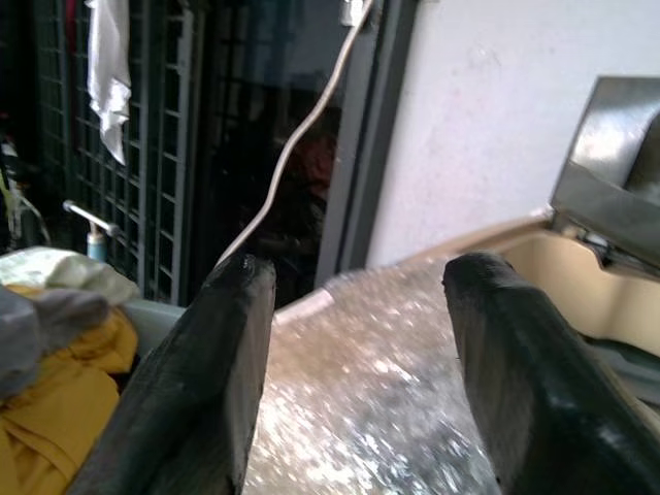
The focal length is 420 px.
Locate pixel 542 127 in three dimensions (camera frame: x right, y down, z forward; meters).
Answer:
(0.302, -0.165, 0.598)

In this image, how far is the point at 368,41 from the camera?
0.740 metres

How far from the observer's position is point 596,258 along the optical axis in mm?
403

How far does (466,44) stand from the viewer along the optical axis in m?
0.656

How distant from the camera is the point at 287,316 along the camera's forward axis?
0.230m

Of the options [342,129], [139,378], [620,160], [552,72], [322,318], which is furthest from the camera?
[342,129]

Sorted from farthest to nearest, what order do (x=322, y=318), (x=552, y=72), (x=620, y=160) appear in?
(x=552, y=72)
(x=620, y=160)
(x=322, y=318)

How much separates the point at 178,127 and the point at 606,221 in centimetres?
124.3

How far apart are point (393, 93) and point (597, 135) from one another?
0.413 meters

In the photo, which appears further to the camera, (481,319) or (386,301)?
(386,301)

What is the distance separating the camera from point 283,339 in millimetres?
214

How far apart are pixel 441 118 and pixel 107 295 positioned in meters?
0.593

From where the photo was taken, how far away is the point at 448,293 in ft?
0.329

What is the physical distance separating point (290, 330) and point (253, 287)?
0.469 ft

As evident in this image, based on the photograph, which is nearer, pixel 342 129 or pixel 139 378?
pixel 139 378

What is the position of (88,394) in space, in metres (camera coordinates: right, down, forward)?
(-0.258, 0.161, 0.443)

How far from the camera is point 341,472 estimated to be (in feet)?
0.503

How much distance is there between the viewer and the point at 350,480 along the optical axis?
0.493ft

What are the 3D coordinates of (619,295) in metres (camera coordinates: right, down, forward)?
(0.273, 0.050, 0.396)

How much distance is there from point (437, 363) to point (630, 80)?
372 mm

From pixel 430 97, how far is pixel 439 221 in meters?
0.213

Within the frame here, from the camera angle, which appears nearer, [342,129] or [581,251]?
[581,251]

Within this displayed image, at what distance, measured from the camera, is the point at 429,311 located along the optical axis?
0.208m
